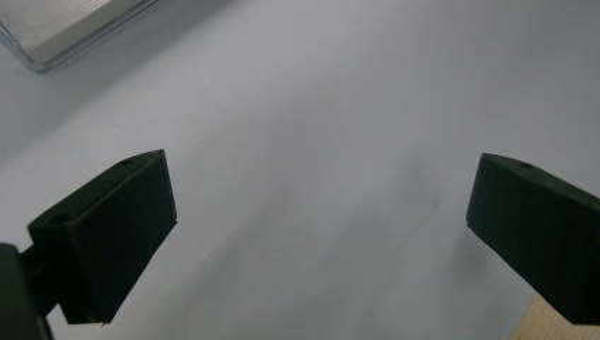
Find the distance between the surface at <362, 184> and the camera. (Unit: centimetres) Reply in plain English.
From the lens, the surface at <362, 184> is about 13.2 centimetres away.
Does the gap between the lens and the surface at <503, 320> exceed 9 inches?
no
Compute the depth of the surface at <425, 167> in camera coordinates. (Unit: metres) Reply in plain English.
The distance from the camera to the surface at <425, 167> is 0.133 metres.
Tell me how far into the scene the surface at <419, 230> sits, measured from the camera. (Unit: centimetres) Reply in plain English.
Along the camera's viewing axis, the surface at <419, 230> is 12.2 centimetres out.
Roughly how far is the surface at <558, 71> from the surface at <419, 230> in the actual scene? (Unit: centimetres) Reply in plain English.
The surface at <558, 71> and the surface at <419, 230> sit about 11.2 centimetres from each other.
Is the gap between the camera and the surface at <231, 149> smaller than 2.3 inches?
no
